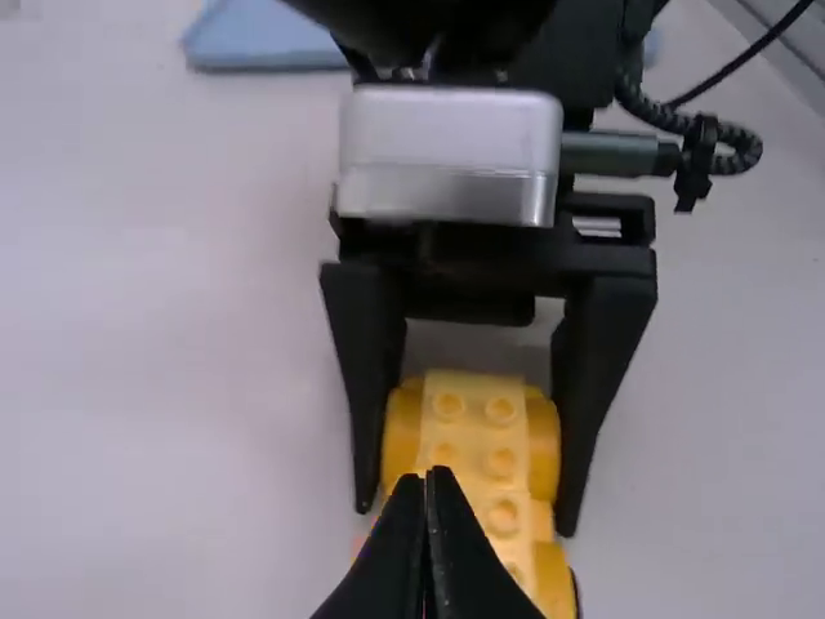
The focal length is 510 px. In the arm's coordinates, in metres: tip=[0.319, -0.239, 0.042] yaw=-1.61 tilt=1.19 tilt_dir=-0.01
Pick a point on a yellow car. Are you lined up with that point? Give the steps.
Yellow car: pixel (476, 437)
Where the gripper would land if it went straight down: (441, 599)
Error right in the picture ~ 0.013 m
Error up in the picture ~ 0.033 m
Picture right, in the arm's axes = (cos(yaw), sin(yaw)) = (cos(-1.61), sin(-1.61)) = (-0.039, -0.999)
Picture up, in the arm's axes = (-sin(yaw), cos(yaw)) = (0.999, -0.039)
Move = error right * picture right + error up * picture up = 0.013 * (-0.039, -0.999) + 0.033 * (0.999, -0.039) = (0.032, -0.014) m
New position = tip + move = (0.319, -0.239) + (0.032, -0.014) = (0.351, -0.253) m
Length of the move = sqrt(0.032**2 + (-0.014)**2) = 0.035 m
Lined up (within 0.02 m)? 0.035 >= 0.02, so no
